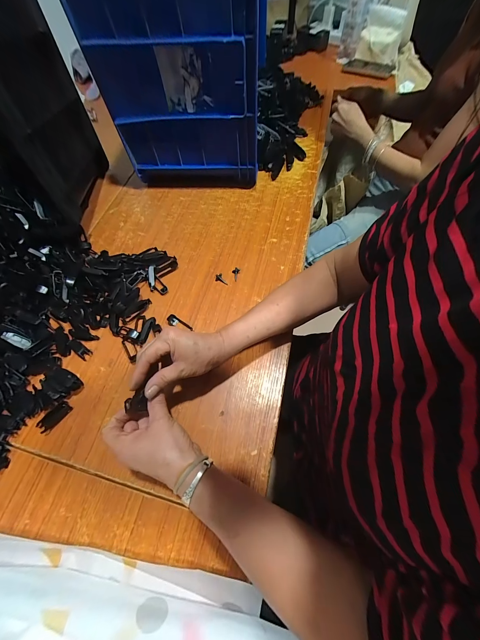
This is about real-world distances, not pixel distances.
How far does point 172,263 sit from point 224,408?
0.306 metres

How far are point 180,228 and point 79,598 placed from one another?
23.43 inches

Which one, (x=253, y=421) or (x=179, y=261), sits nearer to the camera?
(x=253, y=421)

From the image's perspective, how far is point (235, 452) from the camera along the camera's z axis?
34.2 cm

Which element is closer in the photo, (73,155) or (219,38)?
(219,38)

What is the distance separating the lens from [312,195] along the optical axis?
22.50 inches

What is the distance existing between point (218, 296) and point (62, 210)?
13.43 inches

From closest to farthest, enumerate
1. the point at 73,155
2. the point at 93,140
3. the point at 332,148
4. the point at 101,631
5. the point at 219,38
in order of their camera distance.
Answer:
the point at 101,631, the point at 219,38, the point at 73,155, the point at 93,140, the point at 332,148

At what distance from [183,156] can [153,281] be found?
0.324 m

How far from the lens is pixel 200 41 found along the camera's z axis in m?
0.371

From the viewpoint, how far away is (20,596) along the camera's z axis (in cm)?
25.3

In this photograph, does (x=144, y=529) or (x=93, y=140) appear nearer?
(x=144, y=529)

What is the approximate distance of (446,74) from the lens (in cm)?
51.1

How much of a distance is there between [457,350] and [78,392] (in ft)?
1.590

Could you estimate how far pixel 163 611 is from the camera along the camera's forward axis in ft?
0.829

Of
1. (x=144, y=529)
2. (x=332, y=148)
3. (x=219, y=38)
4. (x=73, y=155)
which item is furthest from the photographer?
(x=332, y=148)

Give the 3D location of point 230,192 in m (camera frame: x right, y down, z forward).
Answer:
(-0.026, -0.316, 0.589)

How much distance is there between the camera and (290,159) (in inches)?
24.37

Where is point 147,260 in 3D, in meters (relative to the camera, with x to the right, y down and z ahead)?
(-0.191, -0.122, 0.488)

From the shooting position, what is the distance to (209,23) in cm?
38.1

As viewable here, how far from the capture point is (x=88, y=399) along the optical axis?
0.383m

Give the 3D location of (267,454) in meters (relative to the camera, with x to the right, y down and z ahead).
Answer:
(0.038, 0.193, 0.340)

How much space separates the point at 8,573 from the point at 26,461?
0.398 feet
